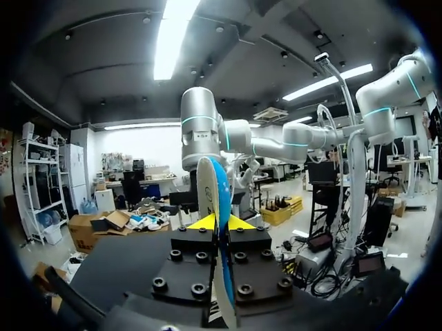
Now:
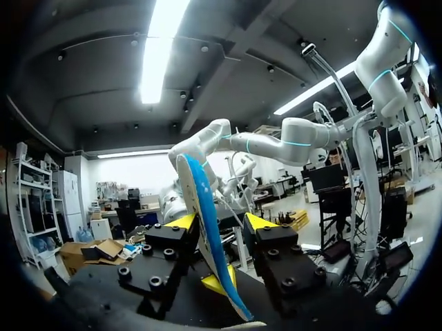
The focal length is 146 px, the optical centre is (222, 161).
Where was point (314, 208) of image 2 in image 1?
[309, 197]
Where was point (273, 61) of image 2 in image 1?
[288, 47]
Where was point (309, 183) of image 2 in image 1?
[307, 172]
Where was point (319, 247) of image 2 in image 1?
[307, 236]
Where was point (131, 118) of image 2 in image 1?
[140, 91]
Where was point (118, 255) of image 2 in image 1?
[125, 225]
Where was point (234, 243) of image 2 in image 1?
hidden
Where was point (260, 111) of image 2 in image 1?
[270, 93]
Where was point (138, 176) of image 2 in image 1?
[143, 147]
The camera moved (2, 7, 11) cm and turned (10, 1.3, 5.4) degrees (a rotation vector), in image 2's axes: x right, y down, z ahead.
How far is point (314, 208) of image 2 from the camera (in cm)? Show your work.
Same point in image 1: (309, 197)
Lens distortion: too large to triangulate
Depth by eye ≈ 292.3 cm
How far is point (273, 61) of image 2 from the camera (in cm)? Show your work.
Same point in image 1: (288, 47)
Lens distortion: too large to triangulate
Depth by eye ≈ 259.4 cm
